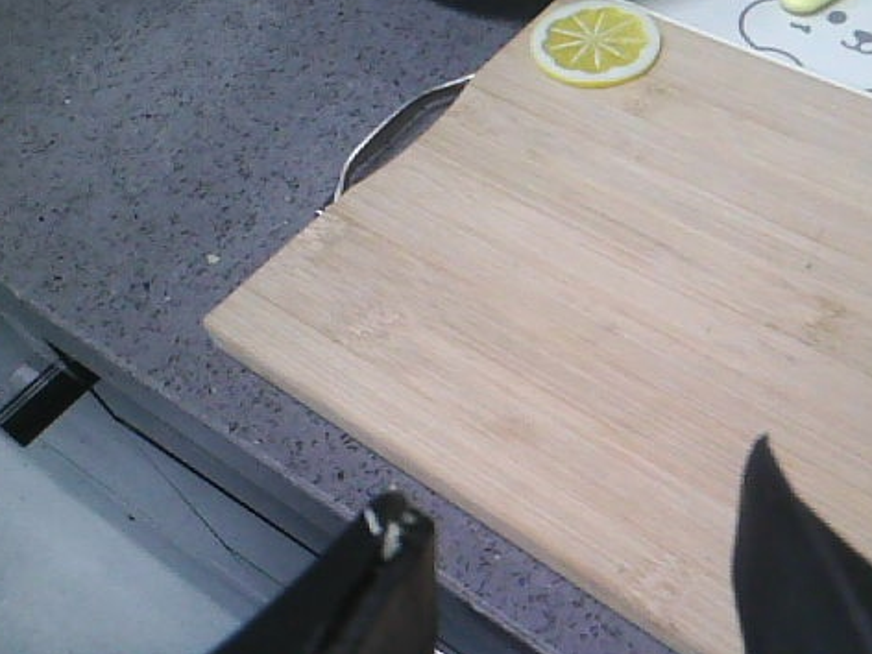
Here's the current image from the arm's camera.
Input: vertical offset of the yellow lemon near <592, 43> from the tool axis in the tool frame? (Unit: cm)
Output: 3.7 cm up
Input: side-to-side offset of the yellow lemon near <592, 43> from fingertips
(Unit: cm)
Output: 0.9 cm right
Input: Project the fingertip-to-yellow lemon near <592, 43> vector onto the approach axis: how long is it? (Unit: cm)
Output: 32.6 cm
Input: State the lateral offset of the wooden cutting board near <592, 289> with respect to the gripper tips. (Unit: cm)
Output: 0.7 cm right
